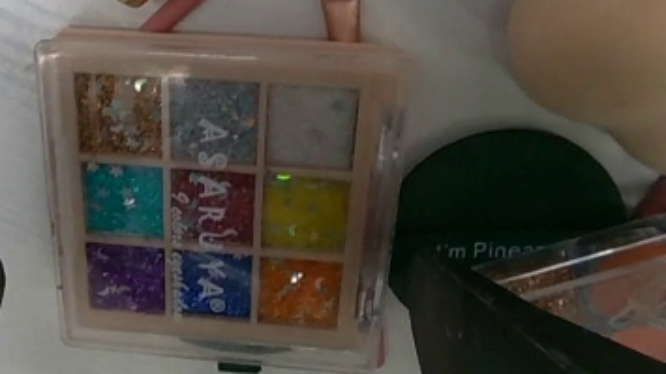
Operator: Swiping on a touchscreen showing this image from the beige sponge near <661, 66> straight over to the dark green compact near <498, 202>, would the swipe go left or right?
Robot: Left
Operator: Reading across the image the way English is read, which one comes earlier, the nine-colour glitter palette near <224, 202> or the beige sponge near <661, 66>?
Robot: The nine-colour glitter palette
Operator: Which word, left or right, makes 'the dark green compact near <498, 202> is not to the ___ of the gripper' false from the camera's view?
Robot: Right
